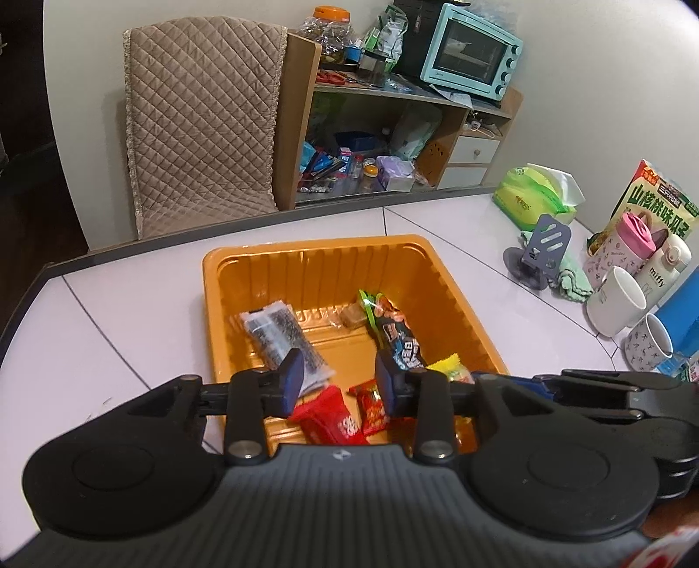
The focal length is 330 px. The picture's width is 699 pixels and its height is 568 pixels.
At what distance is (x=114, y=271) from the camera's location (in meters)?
0.292

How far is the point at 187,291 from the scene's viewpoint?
300mm

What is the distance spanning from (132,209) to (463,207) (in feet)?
3.828

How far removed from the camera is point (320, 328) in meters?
0.304

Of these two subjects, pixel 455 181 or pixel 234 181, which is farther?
pixel 455 181

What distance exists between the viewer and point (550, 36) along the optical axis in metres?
0.778

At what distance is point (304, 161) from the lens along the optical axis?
0.906 m

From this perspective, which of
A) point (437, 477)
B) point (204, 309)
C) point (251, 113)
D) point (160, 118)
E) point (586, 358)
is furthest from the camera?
point (251, 113)

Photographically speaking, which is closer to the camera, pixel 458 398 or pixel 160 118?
pixel 458 398

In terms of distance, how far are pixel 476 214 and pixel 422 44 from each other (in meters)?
0.702

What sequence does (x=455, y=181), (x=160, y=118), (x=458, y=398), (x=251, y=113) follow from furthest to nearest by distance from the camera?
(x=455, y=181) > (x=251, y=113) > (x=160, y=118) > (x=458, y=398)

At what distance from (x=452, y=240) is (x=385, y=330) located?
227 millimetres

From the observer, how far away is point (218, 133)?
2.608ft

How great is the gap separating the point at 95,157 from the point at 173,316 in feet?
3.276

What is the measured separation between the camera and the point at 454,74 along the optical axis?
35.81 inches

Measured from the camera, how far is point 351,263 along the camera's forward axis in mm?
303

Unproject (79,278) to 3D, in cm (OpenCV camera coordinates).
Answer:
(-28.8, 0.2, 27.2)

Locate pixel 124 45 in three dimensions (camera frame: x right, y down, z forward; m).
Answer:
(-0.523, -0.555, 0.498)

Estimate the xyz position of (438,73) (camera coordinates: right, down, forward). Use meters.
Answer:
(0.317, -0.662, 0.883)

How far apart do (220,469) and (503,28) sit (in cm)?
145.5

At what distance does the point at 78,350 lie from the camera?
0.736ft

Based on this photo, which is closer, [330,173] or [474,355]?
[474,355]

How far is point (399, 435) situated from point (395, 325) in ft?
0.319
